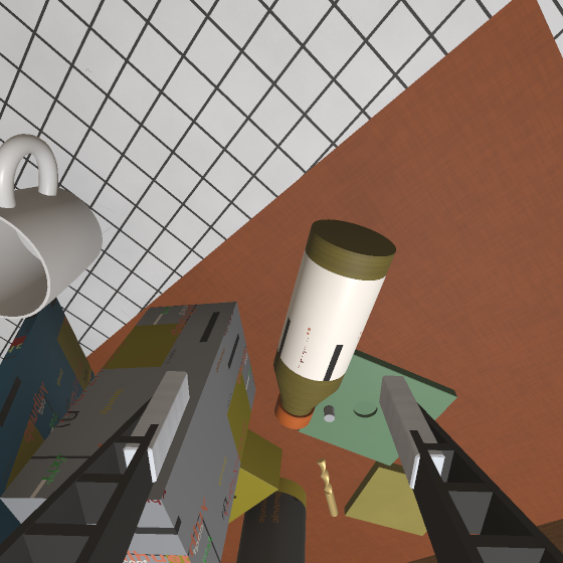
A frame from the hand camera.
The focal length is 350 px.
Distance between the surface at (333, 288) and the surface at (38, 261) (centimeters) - 21.6 centimetres
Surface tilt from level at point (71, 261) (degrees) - 86°
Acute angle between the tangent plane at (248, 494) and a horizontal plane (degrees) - 0°
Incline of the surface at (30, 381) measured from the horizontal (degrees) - 63°
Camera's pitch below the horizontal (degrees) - 62°
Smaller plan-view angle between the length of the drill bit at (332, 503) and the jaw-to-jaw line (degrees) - 77°
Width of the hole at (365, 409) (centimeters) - 2.0 centimetres
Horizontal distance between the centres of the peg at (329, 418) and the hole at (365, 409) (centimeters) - 3.0 centimetres
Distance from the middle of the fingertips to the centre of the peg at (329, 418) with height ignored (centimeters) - 13.9 centimetres
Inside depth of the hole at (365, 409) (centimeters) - 0.3 centimetres
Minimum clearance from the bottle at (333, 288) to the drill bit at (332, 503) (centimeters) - 8.6 centimetres
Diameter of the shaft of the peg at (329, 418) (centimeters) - 0.9 centimetres
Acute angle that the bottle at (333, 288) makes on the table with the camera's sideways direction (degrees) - 77°
